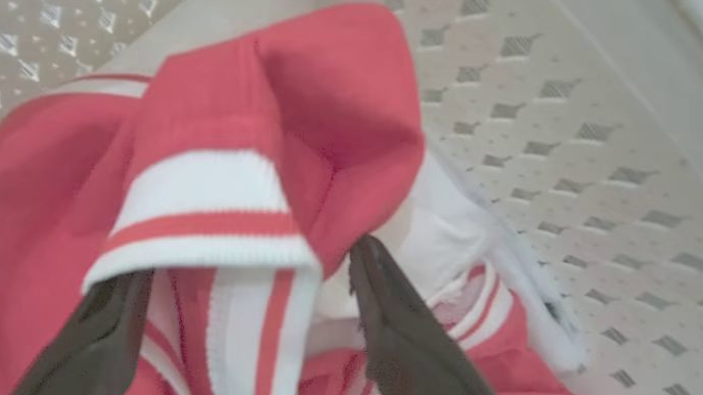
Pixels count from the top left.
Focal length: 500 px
Q: Estimate the distance from the camera to the basket wall at (586, 143). Give it in centimetres. Round it.
A: Approximately 12 cm
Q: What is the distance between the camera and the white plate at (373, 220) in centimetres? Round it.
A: Not found
